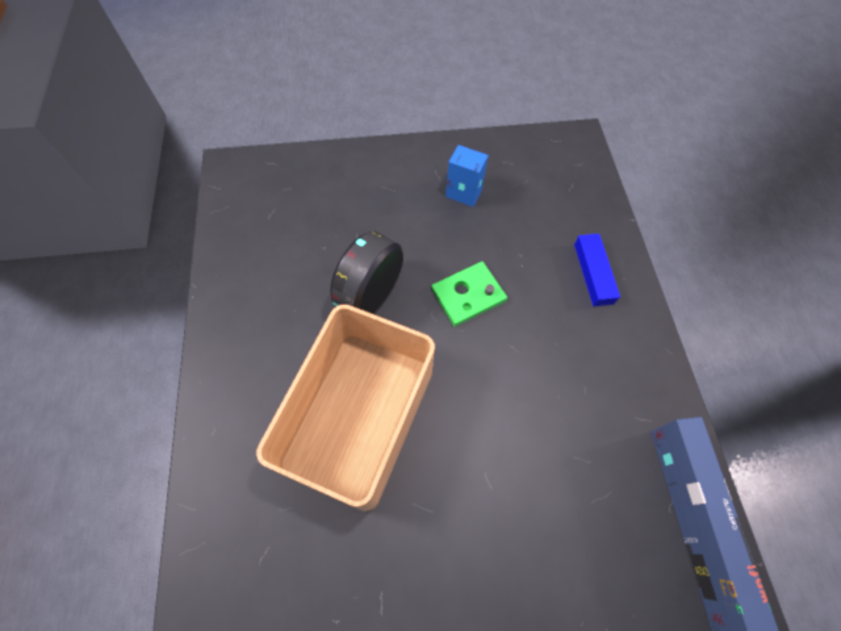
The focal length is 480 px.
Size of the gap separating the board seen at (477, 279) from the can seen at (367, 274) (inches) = 1.4
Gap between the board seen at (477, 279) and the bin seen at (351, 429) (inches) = 1.9
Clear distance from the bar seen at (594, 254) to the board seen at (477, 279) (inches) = 3.6
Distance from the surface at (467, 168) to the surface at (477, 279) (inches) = 4.7
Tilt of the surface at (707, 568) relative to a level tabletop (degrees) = 90
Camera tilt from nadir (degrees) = 25
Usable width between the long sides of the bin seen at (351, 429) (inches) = 3.7
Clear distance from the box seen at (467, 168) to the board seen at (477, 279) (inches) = 3.2
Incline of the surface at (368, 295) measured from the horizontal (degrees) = 89
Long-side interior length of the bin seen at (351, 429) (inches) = 5.7
